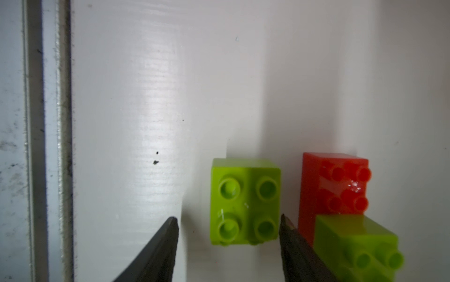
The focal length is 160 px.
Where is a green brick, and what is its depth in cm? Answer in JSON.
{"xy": [246, 186], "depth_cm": 7.8}
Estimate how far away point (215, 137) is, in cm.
10.4
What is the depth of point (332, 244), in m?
0.077
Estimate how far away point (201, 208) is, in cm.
10.7
